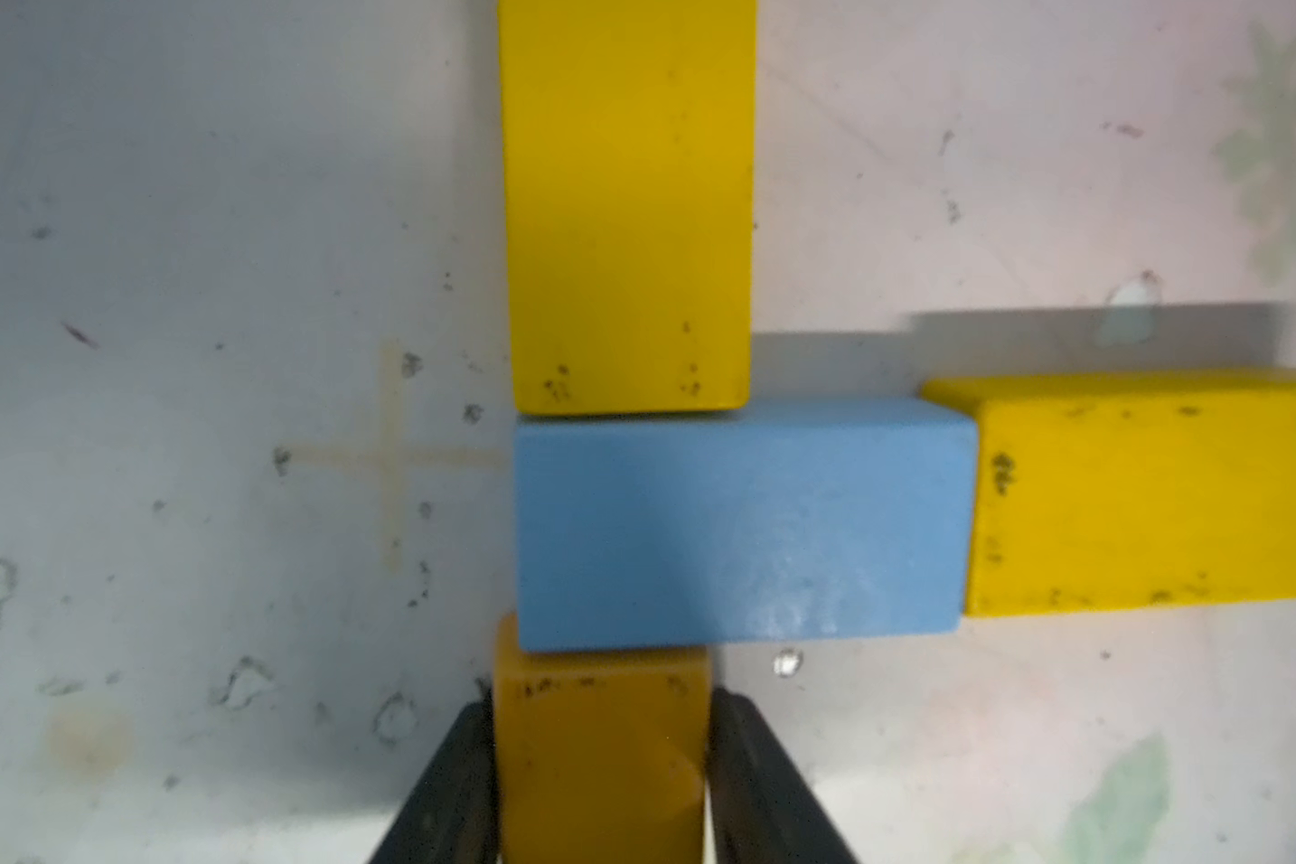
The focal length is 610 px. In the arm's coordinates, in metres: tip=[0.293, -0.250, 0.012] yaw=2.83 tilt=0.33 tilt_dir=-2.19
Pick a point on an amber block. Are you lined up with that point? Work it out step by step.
Amber block: pixel (603, 767)
Where the gripper would land: (608, 702)
Gap right in the image: about -0.003 m
Gap up in the image: about 0.003 m
Image right, in the arm's axes = (cos(yaw), sin(yaw)) = (cos(2.83), sin(2.83)) = (-0.952, 0.307)
Image up, in the arm's axes = (-sin(yaw), cos(yaw)) = (-0.307, -0.952)
Move = gap right * image right + gap up * image up = -0.003 * (-0.952, 0.307) + 0.003 * (-0.307, -0.952) = (0.002, -0.004) m
Goal = tip + move = (0.293, -0.250) + (0.002, -0.004) = (0.295, -0.254) m
Distance to move = sqrt(0.002^2 + (-0.004)^2) = 0.004 m
Lined up (within 0.02 m)? 0.004 < 0.02, so yes
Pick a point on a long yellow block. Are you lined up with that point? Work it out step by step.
Long yellow block: pixel (625, 92)
Where the gripper would land: (608, 702)
Gap right in the image: about 0.000 m
Gap up in the image: about 0.081 m
Image right, in the arm's axes = (cos(yaw), sin(yaw)) = (cos(2.83), sin(2.83)) = (-0.952, 0.307)
Image up, in the arm's axes = (-sin(yaw), cos(yaw)) = (-0.307, -0.952)
Move = gap right * image right + gap up * image up = 0.000 * (-0.952, 0.307) + 0.081 * (-0.307, -0.952) = (-0.025, -0.077) m
Goal = tip + move = (0.293, -0.250) + (-0.025, -0.077) = (0.268, -0.327) m
Distance to move = sqrt((-0.025)^2 + (-0.077)^2) = 0.081 m
Lined up (within 0.02 m)? 0.081 >= 0.02, so no
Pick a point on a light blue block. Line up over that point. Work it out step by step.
Light blue block: pixel (737, 523)
Where the gripper would land: (608, 702)
Gap right in the image: about 0.014 m
Gap up in the image: about 0.034 m
Image right, in the arm's axes = (cos(yaw), sin(yaw)) = (cos(2.83), sin(2.83)) = (-0.952, 0.307)
Image up, in the arm's axes = (-sin(yaw), cos(yaw)) = (-0.307, -0.952)
Move = gap right * image right + gap up * image up = 0.014 * (-0.952, 0.307) + 0.034 * (-0.307, -0.952) = (-0.024, -0.028) m
Goal = tip + move = (0.293, -0.250) + (-0.024, -0.028) = (0.269, -0.278) m
Distance to move = sqrt((-0.024)^2 + (-0.028)^2) = 0.037 m
Lined up already (within 0.02 m)? 0.037 >= 0.02, so no
